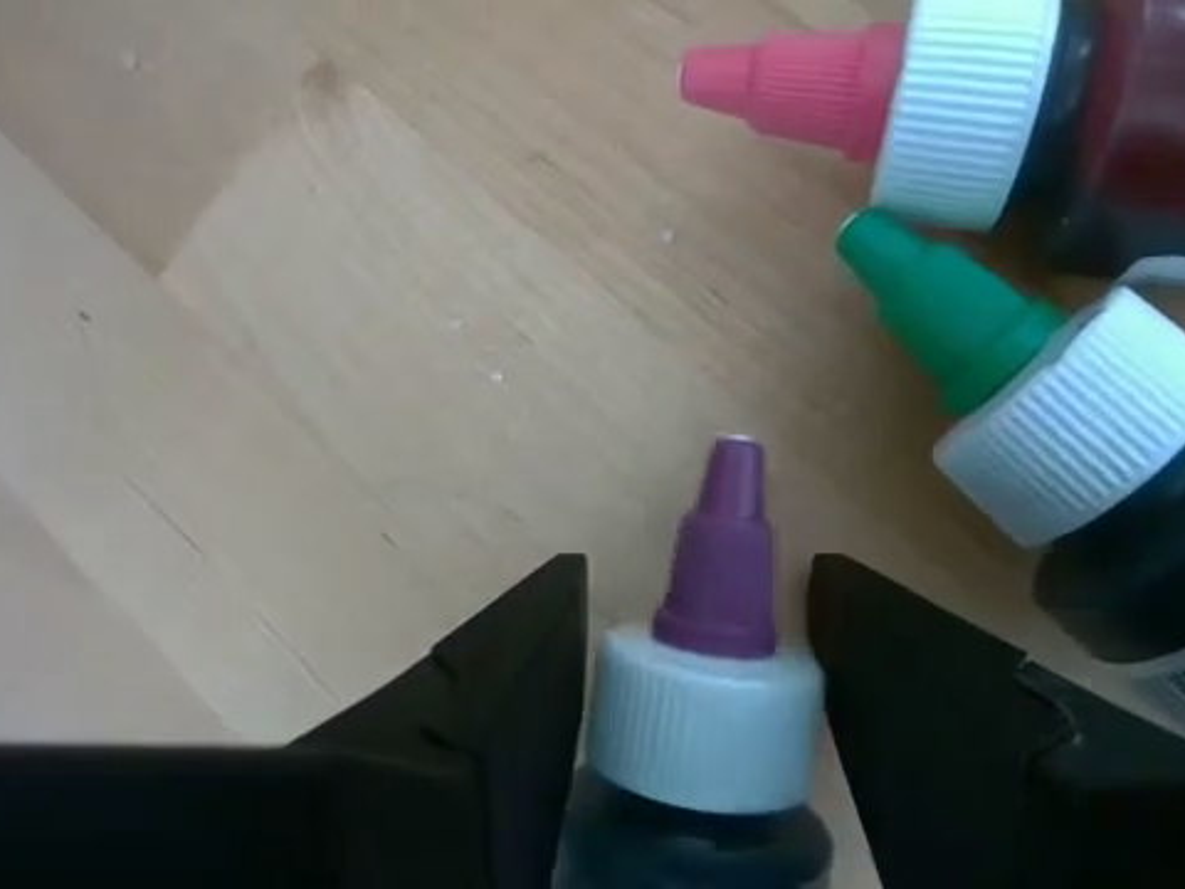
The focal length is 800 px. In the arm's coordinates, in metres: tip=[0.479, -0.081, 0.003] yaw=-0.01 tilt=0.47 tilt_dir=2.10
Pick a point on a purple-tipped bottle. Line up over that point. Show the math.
Purple-tipped bottle: pixel (692, 816)
Spot straight below the gripper: (698, 591)
Error right in the picture ≈ 0.002 m
Error up in the picture ≈ -0.021 m
Picture right, in the arm's axes = (cos(yaw), sin(yaw)) = (cos(-0.01), sin(-0.01)) = (1.000, -0.010)
Picture up, in the arm's axes = (-sin(yaw), cos(yaw)) = (0.010, 1.000)
Move = error right × picture right + error up × picture up = 0.002 × (1.000, -0.010) + (-0.021) × (0.010, 1.000) = (0.002, -0.021) m
Goal = tip + move = (0.479, -0.081) + (0.002, -0.021) = (0.481, -0.102) m
Length of the move = √(0.002² + (-0.021)²) = 0.021 m
Already lined up (within 0.02 m)? 0.021 ≥ 0.02, so no
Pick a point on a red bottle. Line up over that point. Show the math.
Red bottle: pixel (1178, 127)
Spot straight below the gripper: (698, 591)
Error right in the picture ≈ 0.051 m
Error up in the picture ≈ 0.049 m
Picture right, in the arm's axes = (cos(yaw), sin(yaw)) = (cos(-0.01), sin(-0.01)) = (1.000, -0.010)
Picture up, in the arm's axes = (-sin(yaw), cos(yaw)) = (0.010, 1.000)
Move = error right × picture right + error up × picture up = 0.051 × (1.000, -0.010) + 0.049 × (0.010, 1.000) = (0.051, 0.048) m
Goal = tip + move = (0.479, -0.081) + (0.051, 0.048) = (0.530, -0.033) m
Length of the move = √(0.051² + 0.048²) = 0.070 m
Already lined up (within 0.02 m)? 0.070 ≥ 0.02, so no
